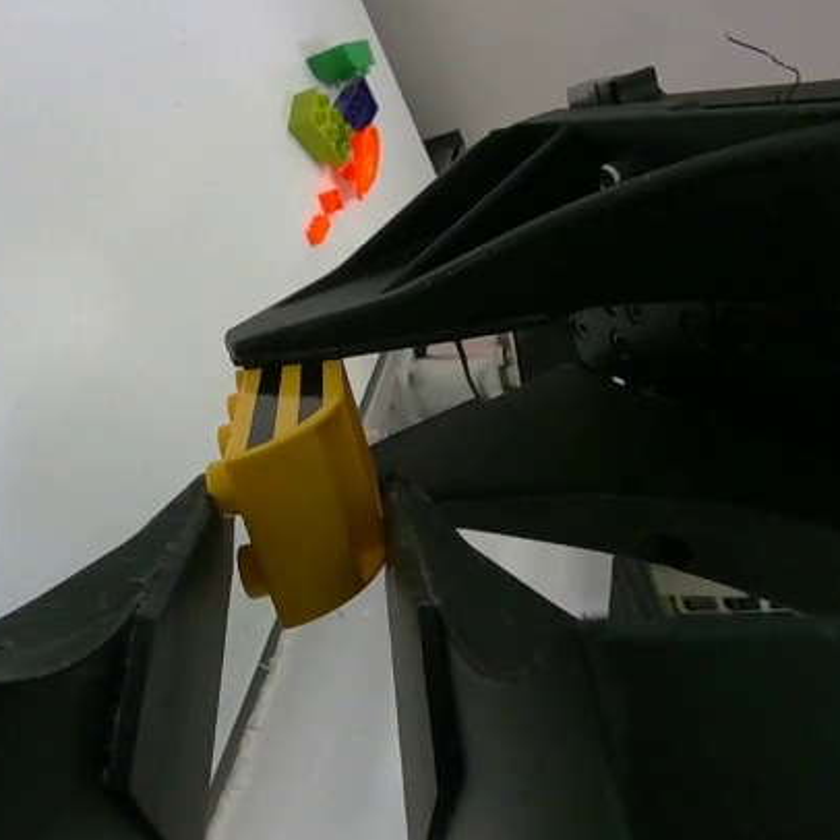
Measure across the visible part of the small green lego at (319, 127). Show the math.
True size ≈ 5.8 cm
Opposite edges: (295, 95), (346, 163)
Size in pixels = √((346 − 295)² + (163 − 95)²) = 85 px
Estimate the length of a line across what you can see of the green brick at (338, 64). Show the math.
True size ≈ 4.7 cm
Opposite edges: (313, 73), (372, 53)
Size in pixels = √((372 − 313)² + (73 − 53)²) = 62 px
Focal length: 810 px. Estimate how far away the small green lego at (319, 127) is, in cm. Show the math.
Depth = focal length × true size ÷ size in pixels = 810 × 5.8 ÷ 85 = 55.3 cm
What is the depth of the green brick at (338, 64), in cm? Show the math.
Depth = focal length × true size ÷ size in pixels = 810 × 4.7 ÷ 62 = 61.4 cm
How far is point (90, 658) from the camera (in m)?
0.068
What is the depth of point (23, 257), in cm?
34.2
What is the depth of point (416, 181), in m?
0.737
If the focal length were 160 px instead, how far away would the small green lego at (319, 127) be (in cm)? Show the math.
Depth = focal length × true size ÷ size in pixels = 160 × 5.8 ÷ 85 = 10.9 cm
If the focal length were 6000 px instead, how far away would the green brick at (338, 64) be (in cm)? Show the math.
Depth = focal length × true size ÷ size in pixels = 6000 × 4.7 ÷ 62 = 454.8 cm
